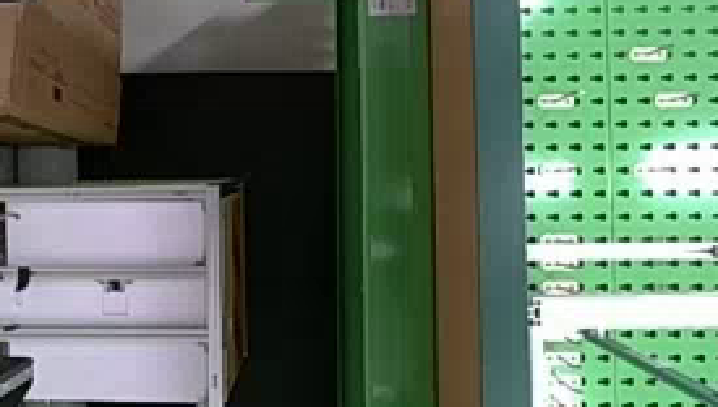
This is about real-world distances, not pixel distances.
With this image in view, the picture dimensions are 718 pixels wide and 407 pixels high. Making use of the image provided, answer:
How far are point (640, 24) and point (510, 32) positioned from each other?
108.4 cm

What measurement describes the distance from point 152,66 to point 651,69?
112.7 centimetres

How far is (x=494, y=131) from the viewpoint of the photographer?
36.1cm

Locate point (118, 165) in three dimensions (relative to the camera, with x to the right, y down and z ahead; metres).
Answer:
(-0.542, -0.085, 1.213)

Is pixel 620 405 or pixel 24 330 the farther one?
pixel 620 405

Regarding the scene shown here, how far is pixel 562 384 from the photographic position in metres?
1.269

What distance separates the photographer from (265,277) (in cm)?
123.5

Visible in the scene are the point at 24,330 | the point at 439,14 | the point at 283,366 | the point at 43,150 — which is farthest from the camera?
the point at 283,366

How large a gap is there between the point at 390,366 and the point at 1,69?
24.02 inches

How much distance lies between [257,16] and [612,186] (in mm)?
889

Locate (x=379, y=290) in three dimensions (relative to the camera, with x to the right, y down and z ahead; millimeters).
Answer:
(16, 73, 485)

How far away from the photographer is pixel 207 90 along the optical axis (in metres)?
1.232

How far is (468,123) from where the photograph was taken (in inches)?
14.96

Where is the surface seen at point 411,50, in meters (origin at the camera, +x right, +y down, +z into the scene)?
(0.043, -0.130, 0.481)

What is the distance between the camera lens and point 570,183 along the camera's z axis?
1.267 metres

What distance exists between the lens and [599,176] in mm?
1272

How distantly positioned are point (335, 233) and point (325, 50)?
1.446 feet

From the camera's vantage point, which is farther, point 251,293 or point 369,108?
point 251,293

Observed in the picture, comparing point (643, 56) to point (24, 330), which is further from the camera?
point (643, 56)

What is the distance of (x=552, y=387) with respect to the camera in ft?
4.159

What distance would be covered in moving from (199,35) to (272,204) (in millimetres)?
464

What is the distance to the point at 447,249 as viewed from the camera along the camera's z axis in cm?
44.6

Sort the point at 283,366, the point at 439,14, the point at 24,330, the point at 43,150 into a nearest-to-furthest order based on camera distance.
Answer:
the point at 439,14 → the point at 24,330 → the point at 43,150 → the point at 283,366
